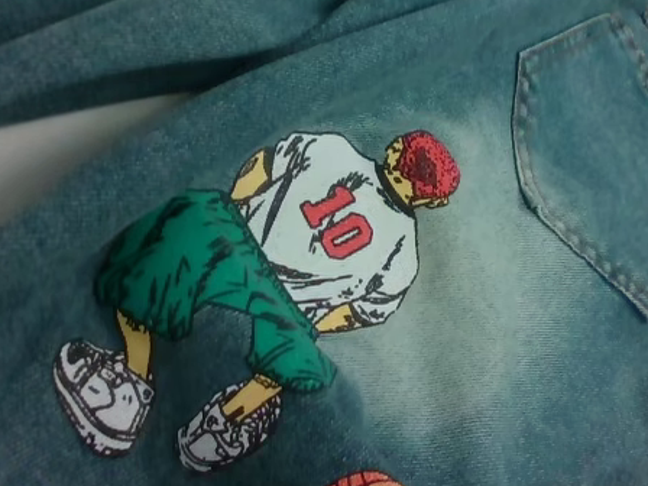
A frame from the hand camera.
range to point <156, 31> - 21.1 cm.
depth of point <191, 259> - 21.4 cm.
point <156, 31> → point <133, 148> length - 3.0 cm.
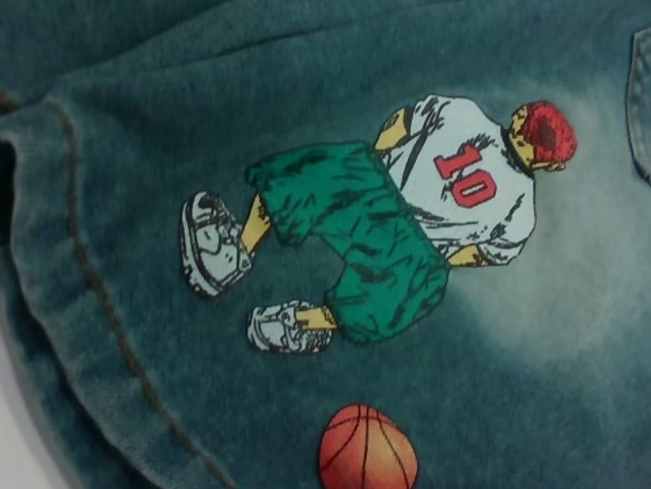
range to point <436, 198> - 26.5 cm.
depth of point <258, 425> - 20.0 cm.
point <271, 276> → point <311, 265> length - 1.4 cm.
